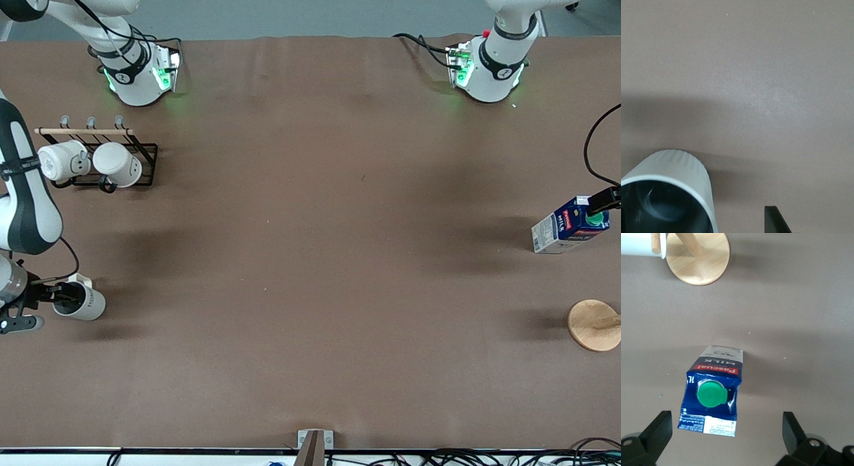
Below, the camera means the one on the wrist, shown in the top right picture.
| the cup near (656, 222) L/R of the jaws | Left |
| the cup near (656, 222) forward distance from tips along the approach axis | 0.052 meters |
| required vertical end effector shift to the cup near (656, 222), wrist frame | 0.037 meters down |
